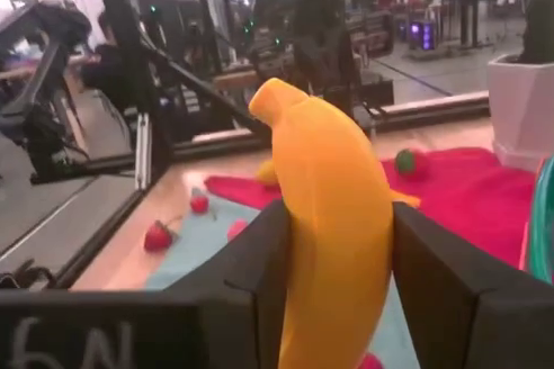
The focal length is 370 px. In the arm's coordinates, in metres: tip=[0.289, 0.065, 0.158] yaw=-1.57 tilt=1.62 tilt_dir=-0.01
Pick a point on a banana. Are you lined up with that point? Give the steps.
Banana: pixel (328, 217)
Spot straight below the gripper: (333, 226)
Offset right in the picture ≈ -0.002 m
Offset up in the picture ≈ -0.014 m, after correcting for the viewing angle (in raw pixels, the point is above the landing spot)
Picture right, in the arm's axes = (cos(yaw), sin(yaw)) = (cos(-1.57), sin(-1.57)) = (0.001, -1.000)
Picture up, in the arm's axes = (-sin(yaw), cos(yaw)) = (1.000, 0.001)
Move = offset right × picture right + offset up × picture up = -0.002 × (0.001, -1.000) + (-0.014) × (1.000, 0.001) = (-0.014, 0.002) m
New position = tip + move = (0.289, 0.065) + (-0.014, 0.002) = (0.275, 0.067) m
Distance to move = √((-0.014)² + 0.002²) = 0.014 m
Lined up (within 0.02 m)? 0.014 < 0.02, so yes
